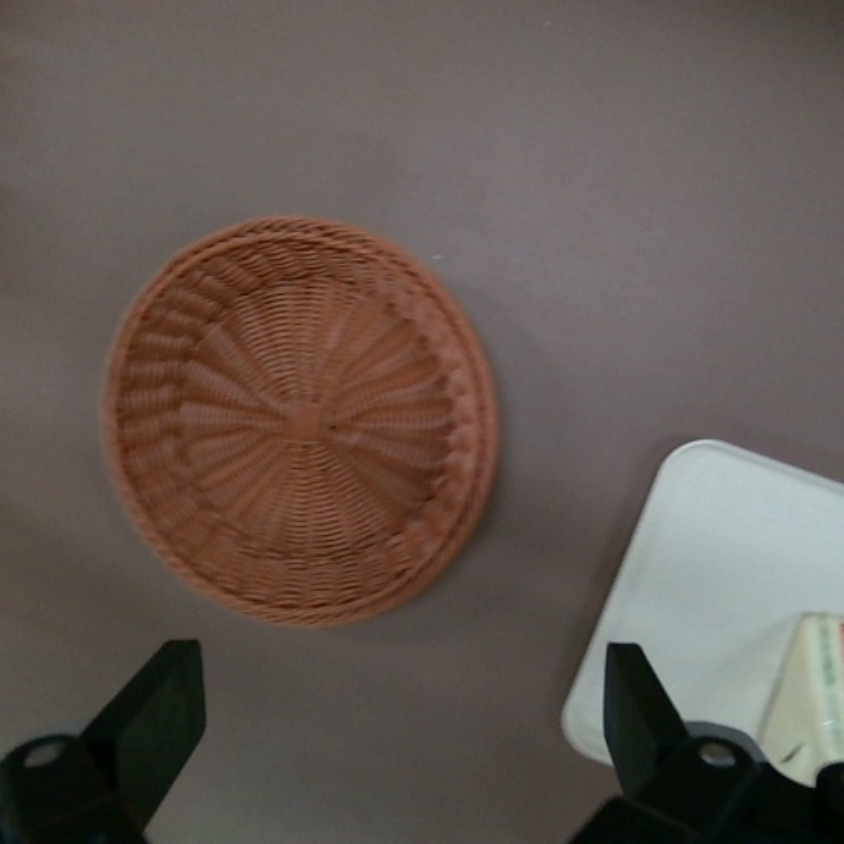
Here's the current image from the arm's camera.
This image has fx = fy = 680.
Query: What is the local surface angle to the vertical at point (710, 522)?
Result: 89°
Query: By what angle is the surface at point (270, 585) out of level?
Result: 57°
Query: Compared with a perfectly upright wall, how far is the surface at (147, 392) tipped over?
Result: 34°
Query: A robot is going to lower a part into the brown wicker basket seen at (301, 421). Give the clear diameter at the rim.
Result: 274 mm
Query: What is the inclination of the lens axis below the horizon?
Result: 79°
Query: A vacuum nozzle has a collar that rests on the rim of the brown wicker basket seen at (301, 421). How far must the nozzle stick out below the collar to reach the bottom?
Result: 46 mm
